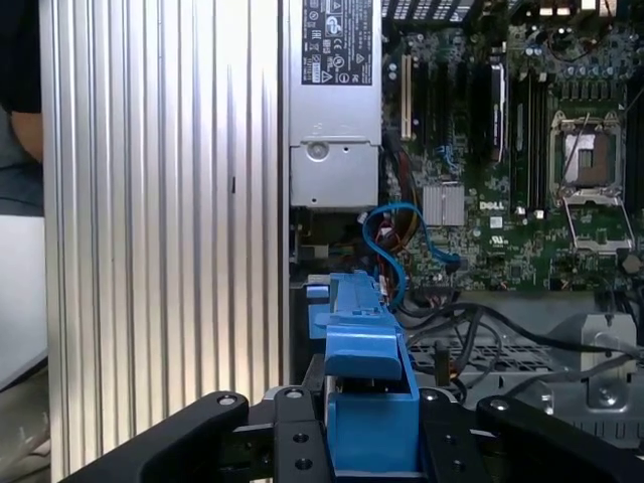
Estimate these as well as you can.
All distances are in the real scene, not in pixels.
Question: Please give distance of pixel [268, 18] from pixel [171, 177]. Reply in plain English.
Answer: 20.9 centimetres

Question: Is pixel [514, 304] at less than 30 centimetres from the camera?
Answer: no

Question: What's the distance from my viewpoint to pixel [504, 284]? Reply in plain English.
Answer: It's about 42.3 centimetres away.

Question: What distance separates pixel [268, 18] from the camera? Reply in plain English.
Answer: Roughly 44.4 centimetres.

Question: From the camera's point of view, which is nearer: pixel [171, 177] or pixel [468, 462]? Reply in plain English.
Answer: Closer: pixel [468, 462]

